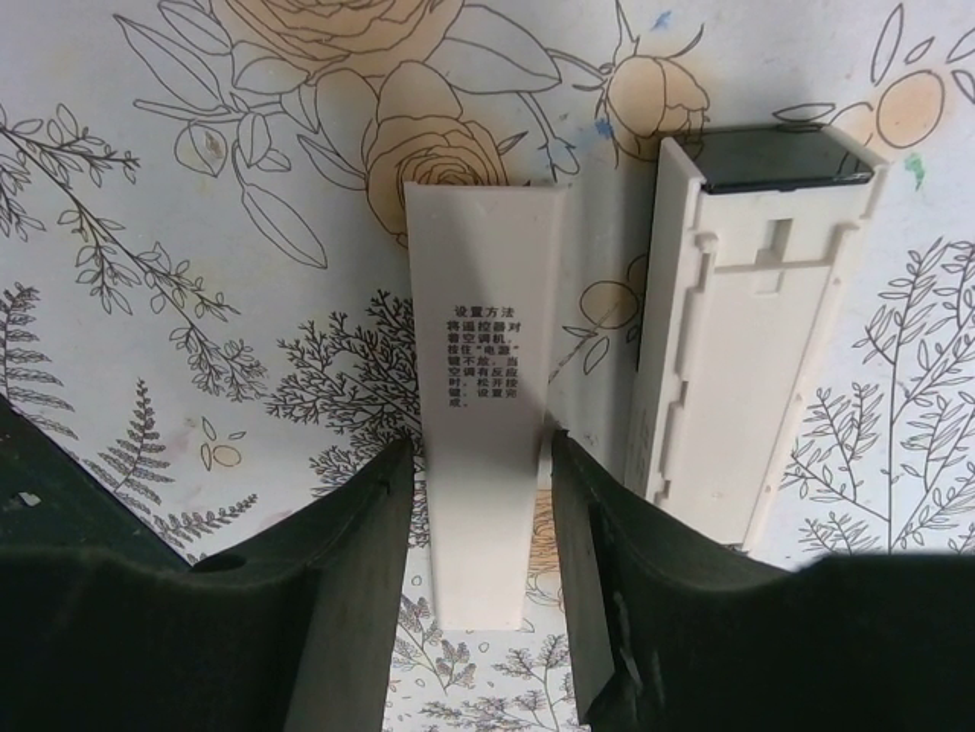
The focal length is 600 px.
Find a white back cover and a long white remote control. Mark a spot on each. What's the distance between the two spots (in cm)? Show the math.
White back cover: pixel (485, 305), depth ≈ 11.9 cm
Long white remote control: pixel (747, 349), depth ≈ 10.2 cm
Offset in the image plane ≈ 4.6 cm
Depth offset = 11.9 − 10.2 = 1.7 cm
Total distance = √(offset in the image plane² + depth offset²) = √(4.6² + 1.7²) = 4.9 cm
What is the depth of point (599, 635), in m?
0.085
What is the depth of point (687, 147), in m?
0.097
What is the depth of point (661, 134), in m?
0.103
